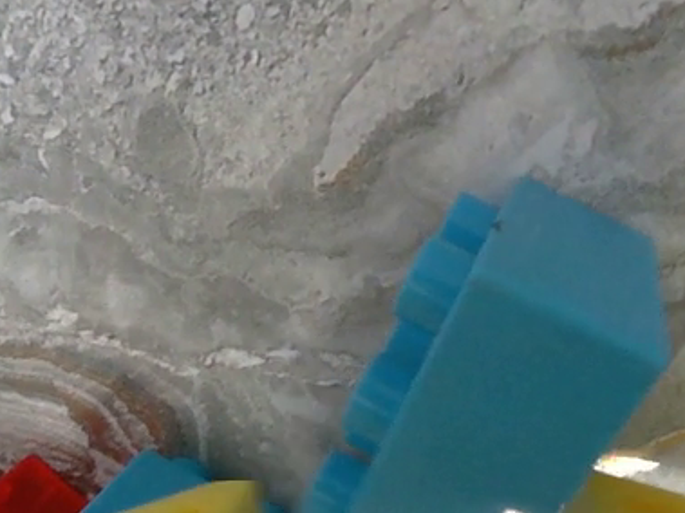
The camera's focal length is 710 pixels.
**Question:** Of the two, the tilted blue brick seen at (492, 407) and the spot at (125, 401), which one is farther back?
(A) the tilted blue brick seen at (492, 407)
(B) the spot at (125, 401)
**Answer:** B

**Question:** Less than 0.03 m from the camera: is that where the spot at (572, 333) is?
(A) No
(B) Yes
**Answer:** A

**Question:** Estimate, in the real 3D scene, the distance from the spot at (651, 318) to the tilted blue brick seen at (492, 407). In meters, please. No need to be exact.
**Answer:** 0.02 m

**Question:** How far are the spot at (190, 445) and the spot at (33, 461) from each other?
(A) 0.06 m
(B) 0.02 m
(C) 0.04 m
**Answer:** C

**Question:** Can you tell if the spot at (467, 29) is closer to the camera than the spot at (190, 445)?
(A) No
(B) Yes
**Answer:** B

**Question:** Any idea how far the spot at (454, 22) is from the spot at (572, 333)?
(A) 0.02 m
(B) 0.04 m
**Answer:** B

**Question:** How much is the distance from the spot at (467, 29) to the spot at (125, 401)?
(A) 0.09 m
(B) 0.13 m
(C) 0.21 m
**Answer:** A

**Question:** How far does the spot at (33, 461) lie from the point of view of this shot?
(A) 0.04 m
(B) 0.06 m
(C) 0.09 m
(D) 0.14 m
**Answer:** D

